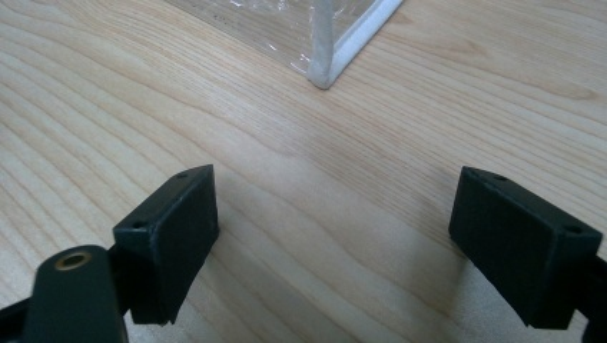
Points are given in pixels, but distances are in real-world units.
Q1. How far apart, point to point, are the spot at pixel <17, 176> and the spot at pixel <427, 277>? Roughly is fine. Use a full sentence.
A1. The Euclidean distance from the spot at pixel <17, 176> to the spot at pixel <427, 277> measures 146 mm.

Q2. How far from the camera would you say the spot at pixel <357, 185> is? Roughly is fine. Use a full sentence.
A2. The spot at pixel <357, 185> appears at a camera distance of 110 mm.

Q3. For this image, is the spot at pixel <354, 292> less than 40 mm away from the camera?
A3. no

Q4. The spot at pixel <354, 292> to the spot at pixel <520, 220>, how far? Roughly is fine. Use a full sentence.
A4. A string stretched from the spot at pixel <354, 292> to the spot at pixel <520, 220> would measure 49 mm.

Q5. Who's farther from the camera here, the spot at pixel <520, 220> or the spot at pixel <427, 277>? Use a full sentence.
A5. Measured from the camera, the farther of the spot at pixel <520, 220> and the spot at pixel <427, 277> is the spot at pixel <427, 277>.

